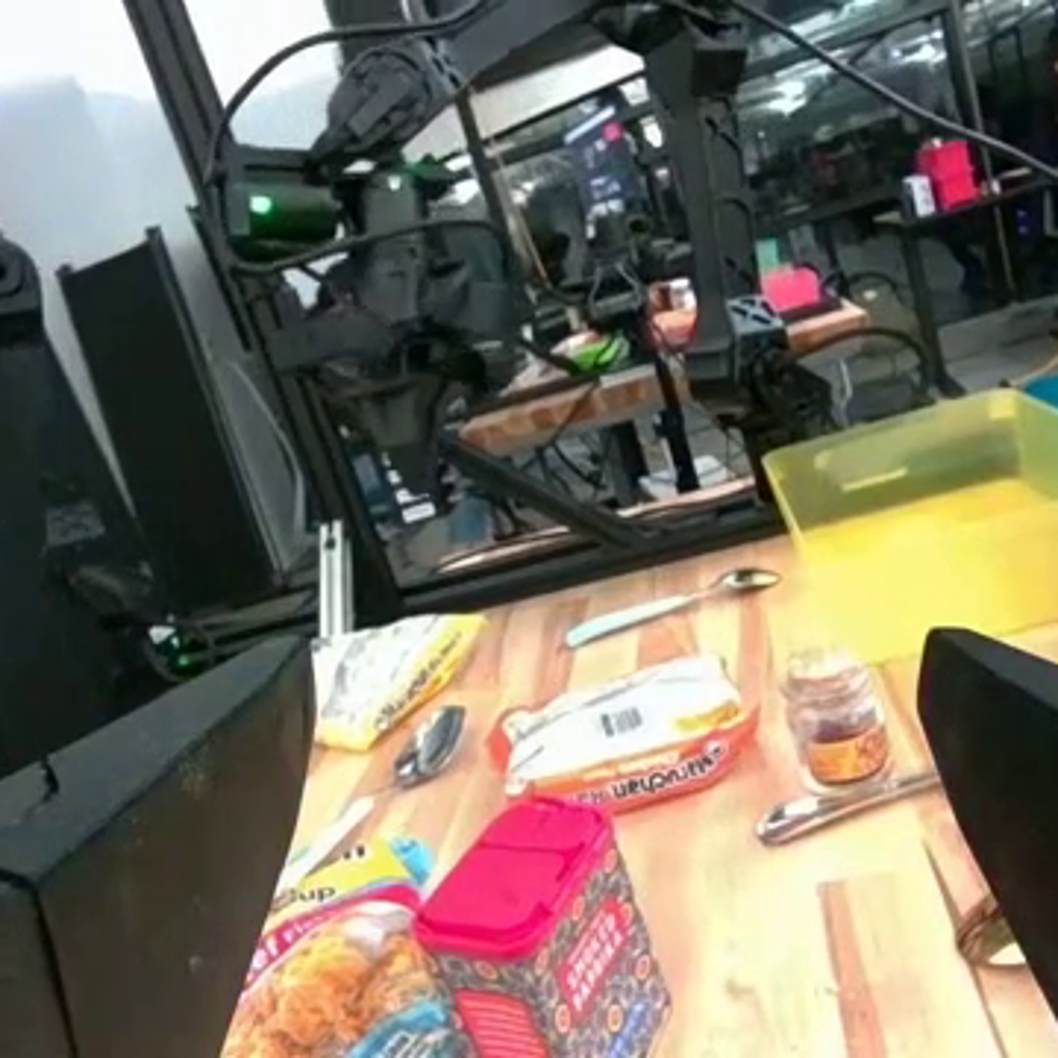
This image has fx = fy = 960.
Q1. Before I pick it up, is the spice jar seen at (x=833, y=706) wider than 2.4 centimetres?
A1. Yes.

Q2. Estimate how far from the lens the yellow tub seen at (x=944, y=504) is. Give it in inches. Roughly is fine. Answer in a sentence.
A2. From where the picture was taken, the yellow tub seen at (x=944, y=504) is about 27 inches away.

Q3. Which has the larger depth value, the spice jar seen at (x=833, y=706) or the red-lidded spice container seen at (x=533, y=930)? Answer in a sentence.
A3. Of the pair the spice jar seen at (x=833, y=706) and the red-lidded spice container seen at (x=533, y=930), the one farther out is the spice jar.

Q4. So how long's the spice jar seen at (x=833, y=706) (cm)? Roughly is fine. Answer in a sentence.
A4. End to end, the spice jar seen at (x=833, y=706) spans about 6 centimetres.

